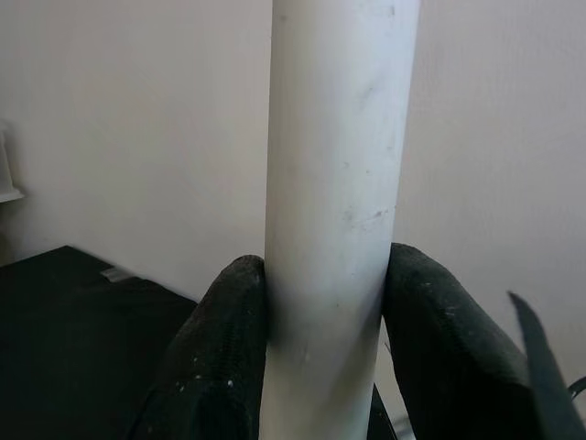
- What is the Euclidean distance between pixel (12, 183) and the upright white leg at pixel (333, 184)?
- 94.0 cm
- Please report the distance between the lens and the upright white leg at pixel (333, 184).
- 7.3 cm
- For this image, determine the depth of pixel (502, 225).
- 32.2 cm
